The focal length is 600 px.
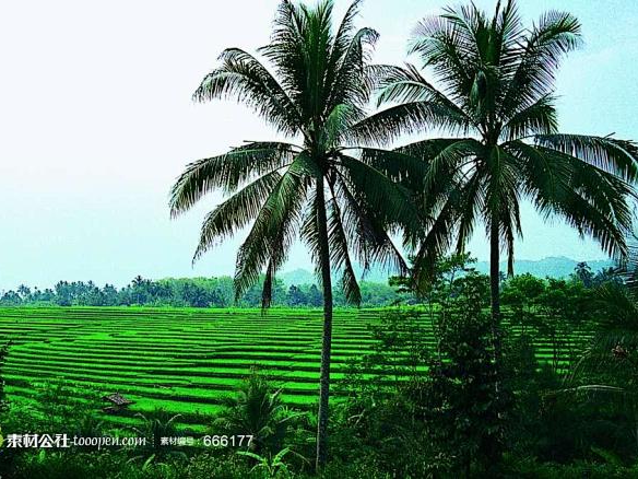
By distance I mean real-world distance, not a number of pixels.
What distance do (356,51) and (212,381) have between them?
22.6 meters

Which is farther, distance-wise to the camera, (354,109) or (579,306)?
(579,306)

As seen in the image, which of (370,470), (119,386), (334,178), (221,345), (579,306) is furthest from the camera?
(221,345)

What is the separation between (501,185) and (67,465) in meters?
8.00

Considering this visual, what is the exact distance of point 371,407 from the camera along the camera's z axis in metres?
17.9

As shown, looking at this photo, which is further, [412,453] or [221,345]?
[221,345]

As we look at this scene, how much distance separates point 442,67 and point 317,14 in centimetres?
287

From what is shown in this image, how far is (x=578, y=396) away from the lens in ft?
48.0

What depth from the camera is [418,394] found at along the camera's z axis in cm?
995

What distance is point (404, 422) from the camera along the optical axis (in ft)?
35.7

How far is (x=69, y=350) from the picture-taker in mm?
40687

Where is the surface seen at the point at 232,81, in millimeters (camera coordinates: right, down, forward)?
(-1660, -3017, 11436)

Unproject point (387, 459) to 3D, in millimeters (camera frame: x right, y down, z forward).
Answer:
(1097, 3535, 9606)

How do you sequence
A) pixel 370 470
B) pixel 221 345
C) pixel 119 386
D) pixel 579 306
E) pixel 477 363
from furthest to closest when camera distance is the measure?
1. pixel 221 345
2. pixel 119 386
3. pixel 579 306
4. pixel 477 363
5. pixel 370 470

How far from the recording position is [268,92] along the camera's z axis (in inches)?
453

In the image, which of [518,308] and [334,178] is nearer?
[334,178]

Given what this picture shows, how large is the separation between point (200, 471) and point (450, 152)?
662 cm

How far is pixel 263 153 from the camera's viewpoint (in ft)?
35.5

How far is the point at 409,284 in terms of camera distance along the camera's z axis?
1310cm

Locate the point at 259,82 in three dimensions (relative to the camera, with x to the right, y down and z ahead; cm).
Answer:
(-114, -301, 1150)

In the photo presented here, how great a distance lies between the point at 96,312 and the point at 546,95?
6587 cm

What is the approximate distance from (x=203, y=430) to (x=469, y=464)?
14.0 meters

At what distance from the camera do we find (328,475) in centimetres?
771
